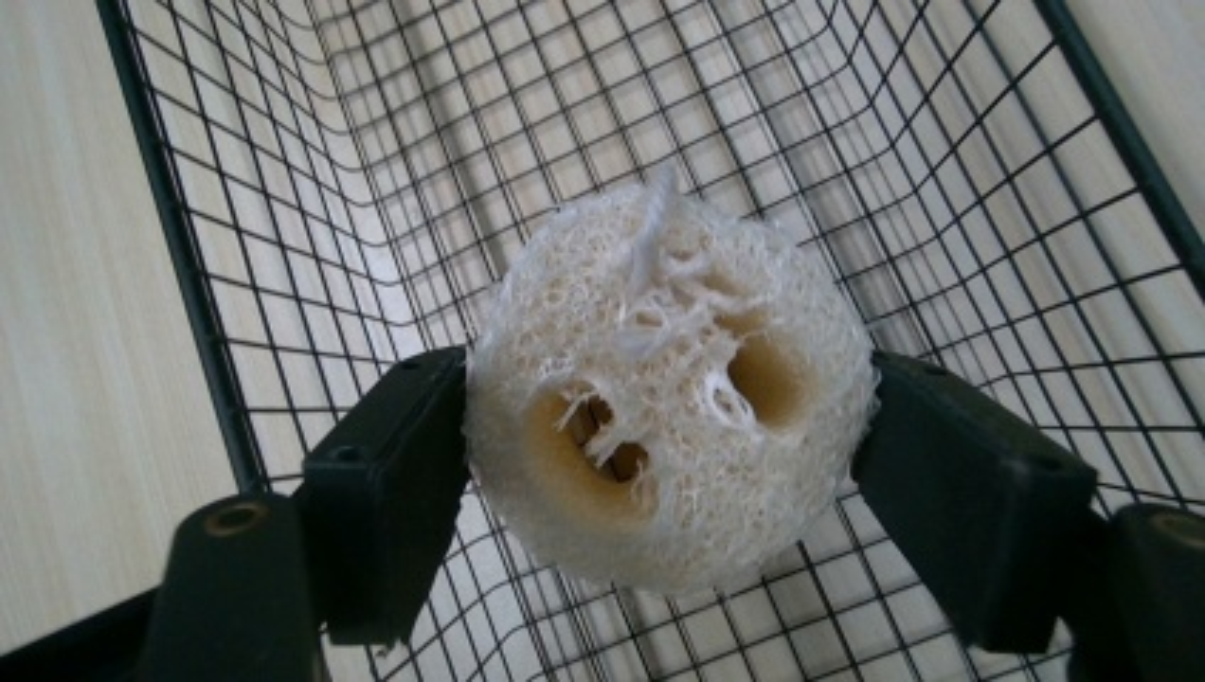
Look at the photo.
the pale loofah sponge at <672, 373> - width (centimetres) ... 4.9
